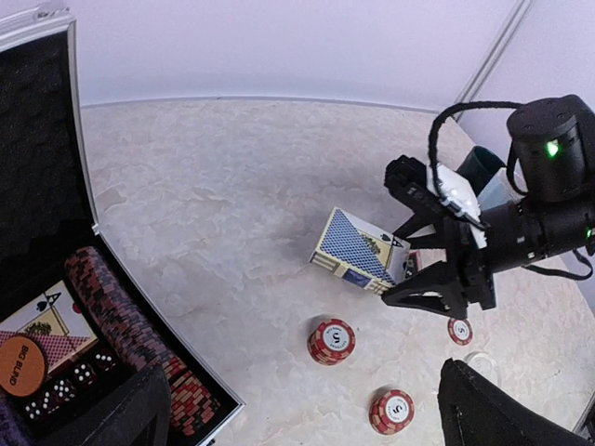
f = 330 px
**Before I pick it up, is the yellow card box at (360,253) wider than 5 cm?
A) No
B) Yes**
B

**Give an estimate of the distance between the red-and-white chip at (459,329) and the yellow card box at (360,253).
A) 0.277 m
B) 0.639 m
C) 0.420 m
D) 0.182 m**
D

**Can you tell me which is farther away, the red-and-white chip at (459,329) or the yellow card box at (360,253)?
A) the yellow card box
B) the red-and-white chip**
B

